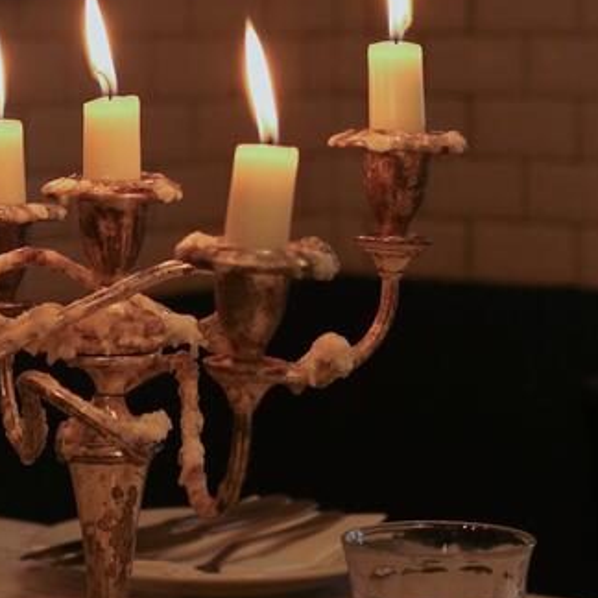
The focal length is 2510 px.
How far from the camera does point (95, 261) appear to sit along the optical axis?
49.6 inches

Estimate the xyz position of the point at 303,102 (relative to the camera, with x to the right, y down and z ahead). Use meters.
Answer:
(0.01, -0.31, 3.92)

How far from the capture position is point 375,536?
4.67 feet

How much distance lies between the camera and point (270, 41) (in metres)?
3.86

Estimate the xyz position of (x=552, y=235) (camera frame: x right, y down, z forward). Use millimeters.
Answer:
(379, -95, 3745)

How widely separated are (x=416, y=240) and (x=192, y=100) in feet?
8.09

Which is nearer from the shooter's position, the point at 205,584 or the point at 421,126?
the point at 421,126

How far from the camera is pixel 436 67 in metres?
3.85

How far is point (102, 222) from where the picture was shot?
125cm

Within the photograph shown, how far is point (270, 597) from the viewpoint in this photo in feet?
5.84

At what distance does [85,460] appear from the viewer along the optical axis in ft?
4.25

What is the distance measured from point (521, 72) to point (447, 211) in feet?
0.81

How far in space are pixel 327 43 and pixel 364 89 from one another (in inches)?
4.5

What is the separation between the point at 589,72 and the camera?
12.1ft

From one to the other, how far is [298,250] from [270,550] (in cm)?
69

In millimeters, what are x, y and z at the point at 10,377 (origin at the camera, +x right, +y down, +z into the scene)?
(-150, 41, 1313)

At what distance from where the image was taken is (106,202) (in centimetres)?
125

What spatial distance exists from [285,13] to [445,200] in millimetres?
382

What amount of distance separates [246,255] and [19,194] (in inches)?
8.2
